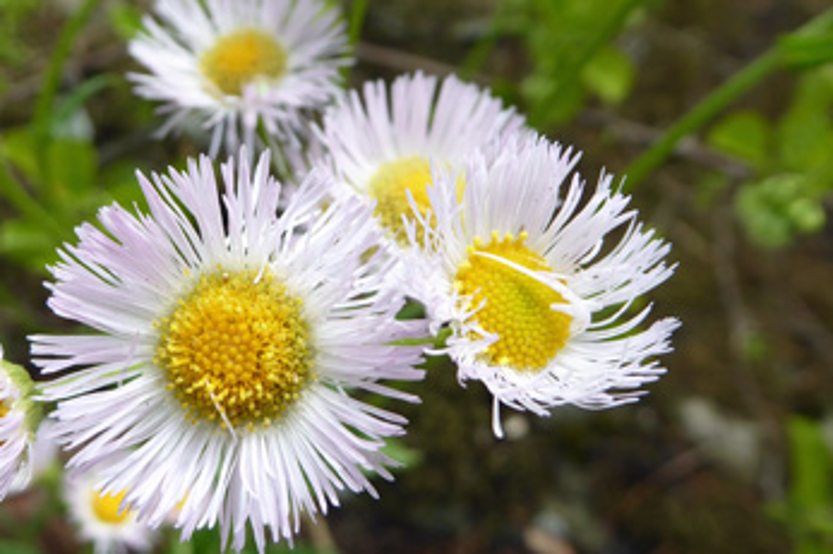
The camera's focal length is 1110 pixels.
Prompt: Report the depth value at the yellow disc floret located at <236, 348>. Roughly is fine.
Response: about 7 centimetres

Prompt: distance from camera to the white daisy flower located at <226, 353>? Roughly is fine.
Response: about 7 centimetres

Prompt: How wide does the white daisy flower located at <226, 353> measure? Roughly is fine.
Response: about 2 centimetres

